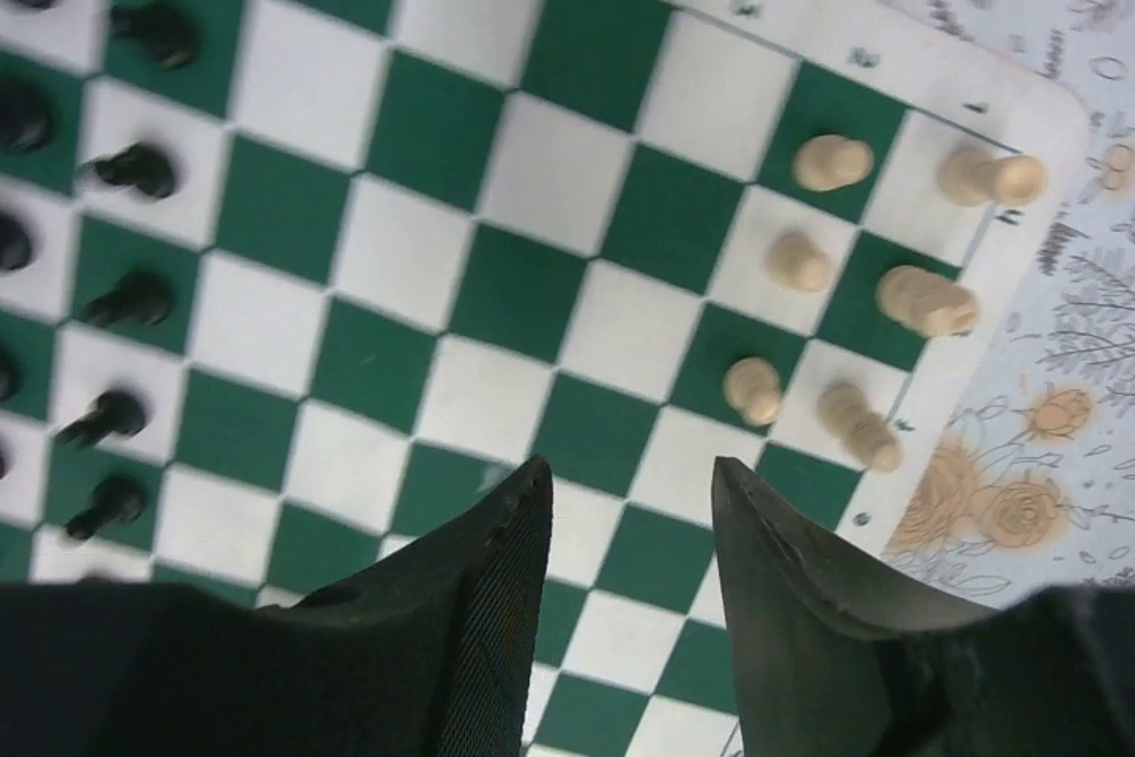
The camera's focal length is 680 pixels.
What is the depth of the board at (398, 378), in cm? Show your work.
True size: about 30.2 cm
Opposite edges: (24, 378), (967, 378)
Apparent size = 967 - 24 = 943 px
Distance = focal length * true size / apparent size = 680 * 30.2 / 943 = 21.8 cm
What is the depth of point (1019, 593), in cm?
25.4
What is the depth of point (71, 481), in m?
0.222
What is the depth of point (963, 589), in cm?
25.2
